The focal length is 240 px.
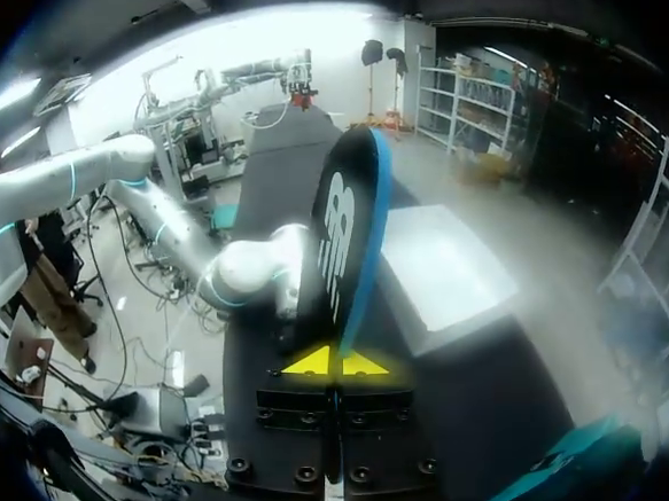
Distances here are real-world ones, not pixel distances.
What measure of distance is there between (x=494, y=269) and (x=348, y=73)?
14.505ft

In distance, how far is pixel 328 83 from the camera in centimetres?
358.0

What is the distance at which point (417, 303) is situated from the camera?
0.42m

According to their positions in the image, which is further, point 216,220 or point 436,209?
point 216,220

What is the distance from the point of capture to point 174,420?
2.318 feet

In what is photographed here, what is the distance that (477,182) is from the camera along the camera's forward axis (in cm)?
267.1

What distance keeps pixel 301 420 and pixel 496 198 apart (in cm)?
320.7

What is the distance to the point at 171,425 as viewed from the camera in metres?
0.66

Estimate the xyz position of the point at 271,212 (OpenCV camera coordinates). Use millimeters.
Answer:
(-232, -140, 864)

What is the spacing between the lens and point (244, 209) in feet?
2.95

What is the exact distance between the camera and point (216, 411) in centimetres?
84.0

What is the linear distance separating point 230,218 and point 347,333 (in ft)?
6.95

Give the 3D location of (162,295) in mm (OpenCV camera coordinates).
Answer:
(-1344, 334, 1522)

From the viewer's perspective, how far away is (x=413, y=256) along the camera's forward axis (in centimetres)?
52.4

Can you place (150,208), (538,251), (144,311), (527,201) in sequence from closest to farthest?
(150,208)
(144,311)
(538,251)
(527,201)

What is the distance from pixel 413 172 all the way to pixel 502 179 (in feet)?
4.19

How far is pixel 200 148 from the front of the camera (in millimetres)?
2866

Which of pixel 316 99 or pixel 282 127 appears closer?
pixel 282 127

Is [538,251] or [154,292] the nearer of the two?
[154,292]

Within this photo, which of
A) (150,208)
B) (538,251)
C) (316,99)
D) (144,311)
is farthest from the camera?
(316,99)

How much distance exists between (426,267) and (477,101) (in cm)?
353.1

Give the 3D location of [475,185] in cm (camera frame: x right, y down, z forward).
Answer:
(183.2, -87.1, 270.1)

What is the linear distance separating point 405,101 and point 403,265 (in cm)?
483.9
